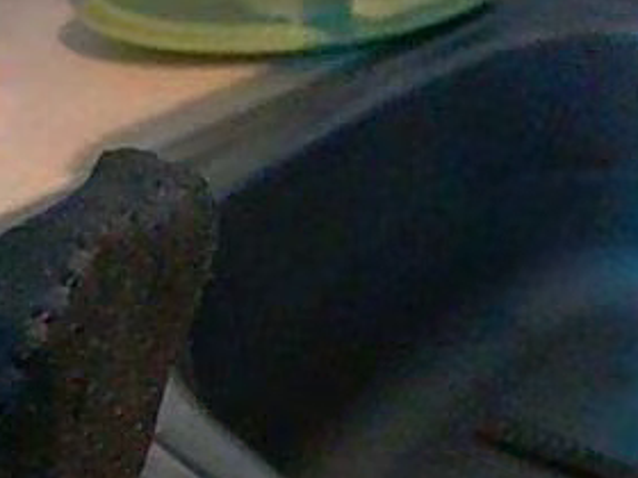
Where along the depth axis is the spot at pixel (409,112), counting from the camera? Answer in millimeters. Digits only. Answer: 430
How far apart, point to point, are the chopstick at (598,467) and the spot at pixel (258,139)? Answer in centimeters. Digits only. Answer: 23.0
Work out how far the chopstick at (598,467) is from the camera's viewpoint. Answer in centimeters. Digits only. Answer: 44.8
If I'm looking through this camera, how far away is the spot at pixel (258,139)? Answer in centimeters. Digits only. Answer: 38.7
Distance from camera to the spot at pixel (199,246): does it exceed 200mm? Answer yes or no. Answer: No.
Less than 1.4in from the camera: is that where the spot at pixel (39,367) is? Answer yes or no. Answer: No.
